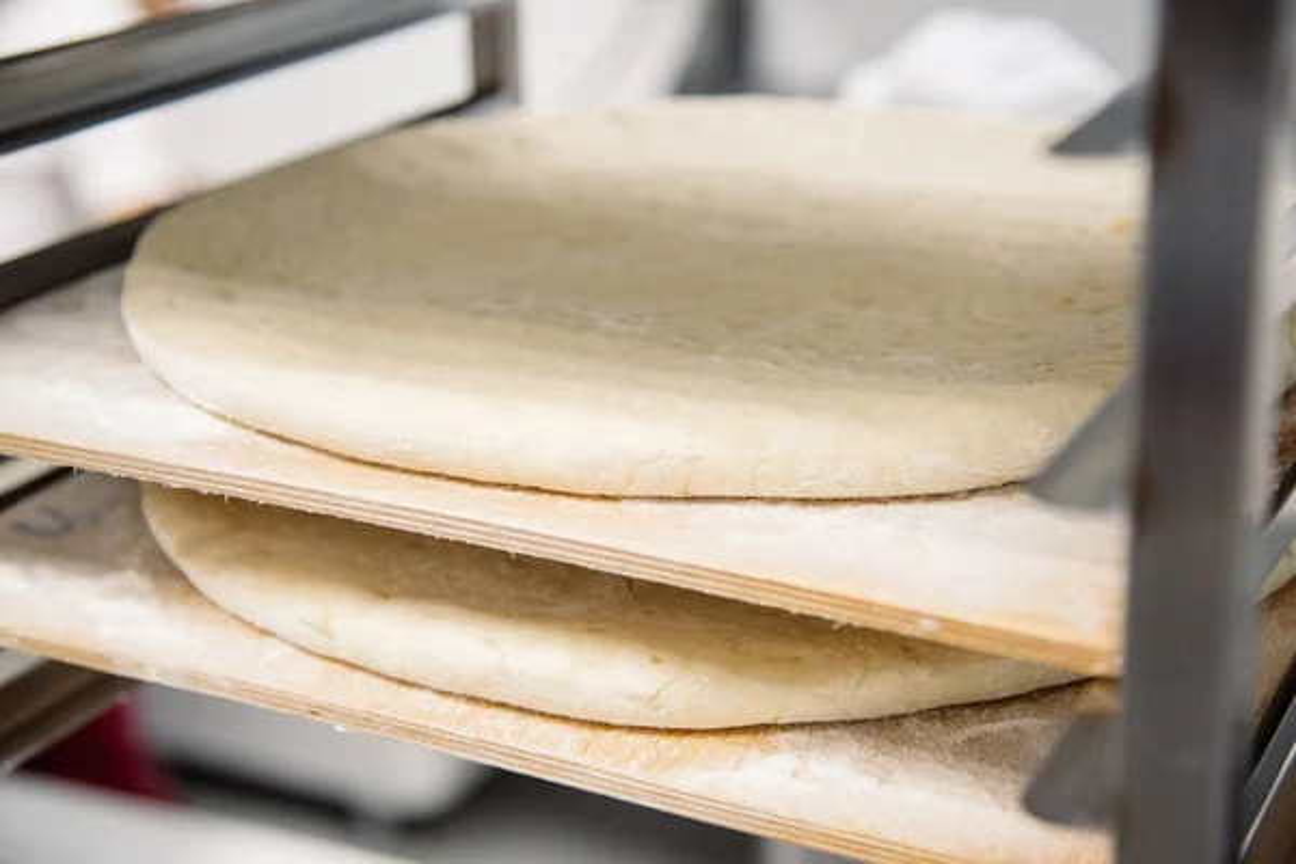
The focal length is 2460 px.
The lower dough round at column 554, row 625 appears at a camera distance of 99.1 centimeters.
